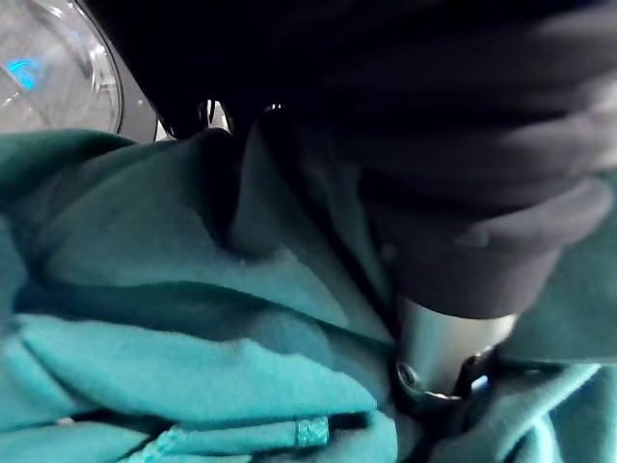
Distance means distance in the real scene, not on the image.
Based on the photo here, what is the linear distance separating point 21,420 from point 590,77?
155mm

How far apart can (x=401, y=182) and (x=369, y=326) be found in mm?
38

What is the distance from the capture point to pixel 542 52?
0.210ft

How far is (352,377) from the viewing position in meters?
0.08

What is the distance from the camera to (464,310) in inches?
2.89

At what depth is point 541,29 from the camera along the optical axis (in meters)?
0.06

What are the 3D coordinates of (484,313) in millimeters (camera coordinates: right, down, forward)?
(42, 19, 74)

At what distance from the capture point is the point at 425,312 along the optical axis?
7.5 cm

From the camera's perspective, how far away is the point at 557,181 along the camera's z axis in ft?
0.18

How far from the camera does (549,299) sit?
8.4 cm

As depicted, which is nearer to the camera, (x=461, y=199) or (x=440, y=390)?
(x=461, y=199)

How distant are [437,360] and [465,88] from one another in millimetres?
68

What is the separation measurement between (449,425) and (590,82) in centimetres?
10.2

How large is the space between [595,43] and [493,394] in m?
0.09

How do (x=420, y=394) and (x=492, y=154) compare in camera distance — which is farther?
(x=420, y=394)

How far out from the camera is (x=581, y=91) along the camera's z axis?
7.1 centimetres

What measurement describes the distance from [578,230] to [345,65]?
6.0 centimetres

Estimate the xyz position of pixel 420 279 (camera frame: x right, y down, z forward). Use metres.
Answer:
(0.026, 0.010, 0.074)

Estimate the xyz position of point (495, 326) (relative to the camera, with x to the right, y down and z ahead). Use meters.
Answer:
(0.046, 0.022, 0.075)

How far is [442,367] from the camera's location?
0.273ft

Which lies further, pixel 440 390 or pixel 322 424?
pixel 440 390
